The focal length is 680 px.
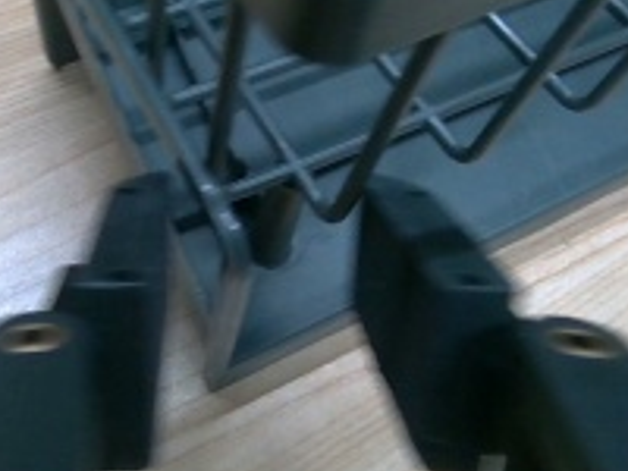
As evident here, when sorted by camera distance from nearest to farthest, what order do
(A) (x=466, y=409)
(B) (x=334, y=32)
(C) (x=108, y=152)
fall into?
(B) (x=334, y=32) < (A) (x=466, y=409) < (C) (x=108, y=152)

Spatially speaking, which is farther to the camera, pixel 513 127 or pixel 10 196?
pixel 513 127

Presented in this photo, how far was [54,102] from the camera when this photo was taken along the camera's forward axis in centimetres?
16.0

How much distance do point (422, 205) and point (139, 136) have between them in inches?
2.19

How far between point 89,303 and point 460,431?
0.144 feet

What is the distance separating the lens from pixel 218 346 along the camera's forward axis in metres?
0.10

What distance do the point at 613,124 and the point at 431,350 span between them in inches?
5.11

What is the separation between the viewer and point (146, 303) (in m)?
0.07

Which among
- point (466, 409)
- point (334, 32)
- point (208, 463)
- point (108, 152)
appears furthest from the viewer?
point (108, 152)

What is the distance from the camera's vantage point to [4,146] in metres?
0.15

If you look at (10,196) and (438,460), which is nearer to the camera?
(438,460)

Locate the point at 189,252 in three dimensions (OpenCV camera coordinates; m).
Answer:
(-0.020, 0.003, 0.110)

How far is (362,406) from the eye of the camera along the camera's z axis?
0.14 meters

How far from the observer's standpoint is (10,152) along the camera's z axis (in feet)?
0.50

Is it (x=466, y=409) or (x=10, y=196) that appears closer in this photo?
(x=466, y=409)

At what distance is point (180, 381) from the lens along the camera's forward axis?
0.14 metres

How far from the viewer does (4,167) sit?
149 mm

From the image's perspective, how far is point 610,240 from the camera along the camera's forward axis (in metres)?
0.18

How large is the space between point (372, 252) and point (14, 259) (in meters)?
0.09

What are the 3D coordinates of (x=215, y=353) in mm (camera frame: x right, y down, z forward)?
(-16, 18, 106)

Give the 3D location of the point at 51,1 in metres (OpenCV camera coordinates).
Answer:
(-0.061, -0.054, 0.148)

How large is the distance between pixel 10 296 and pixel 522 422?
0.351 feet

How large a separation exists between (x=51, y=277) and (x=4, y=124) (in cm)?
4.3
